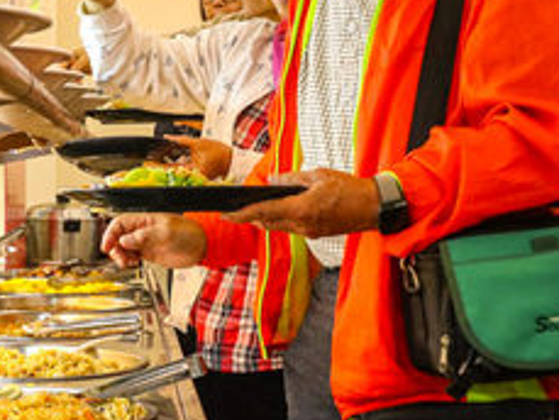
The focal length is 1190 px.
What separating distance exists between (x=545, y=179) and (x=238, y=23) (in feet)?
6.78

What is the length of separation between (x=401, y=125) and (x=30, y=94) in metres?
0.65

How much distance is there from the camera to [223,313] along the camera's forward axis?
10.9 feet

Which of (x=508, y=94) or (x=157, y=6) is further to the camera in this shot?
(x=157, y=6)

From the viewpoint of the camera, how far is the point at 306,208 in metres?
1.74

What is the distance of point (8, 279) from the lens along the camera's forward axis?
4.01 m

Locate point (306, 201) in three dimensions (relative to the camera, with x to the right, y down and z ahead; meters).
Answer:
(0.04, -0.01, 1.74)

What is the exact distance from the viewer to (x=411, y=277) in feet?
6.14

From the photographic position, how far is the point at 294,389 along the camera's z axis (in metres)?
2.28

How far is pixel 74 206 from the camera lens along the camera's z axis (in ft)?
18.7

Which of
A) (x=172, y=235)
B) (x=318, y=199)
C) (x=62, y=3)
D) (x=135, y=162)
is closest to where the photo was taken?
(x=318, y=199)

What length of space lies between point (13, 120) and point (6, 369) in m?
0.57

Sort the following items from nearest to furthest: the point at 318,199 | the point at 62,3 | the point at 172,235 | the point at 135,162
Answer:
the point at 318,199, the point at 172,235, the point at 135,162, the point at 62,3

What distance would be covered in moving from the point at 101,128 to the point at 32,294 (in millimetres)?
6122

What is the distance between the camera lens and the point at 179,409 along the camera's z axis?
2.08 metres

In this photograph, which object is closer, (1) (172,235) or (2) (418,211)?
(2) (418,211)

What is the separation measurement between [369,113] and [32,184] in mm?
7055

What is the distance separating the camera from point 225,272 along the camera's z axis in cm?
329

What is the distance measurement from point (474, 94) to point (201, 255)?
0.73m

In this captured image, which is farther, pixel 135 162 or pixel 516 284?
pixel 135 162

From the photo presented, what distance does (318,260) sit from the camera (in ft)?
7.39

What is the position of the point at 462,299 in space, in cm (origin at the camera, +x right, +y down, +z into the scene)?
(26, 13, 177)

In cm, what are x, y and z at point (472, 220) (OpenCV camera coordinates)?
(28, 2, 179)
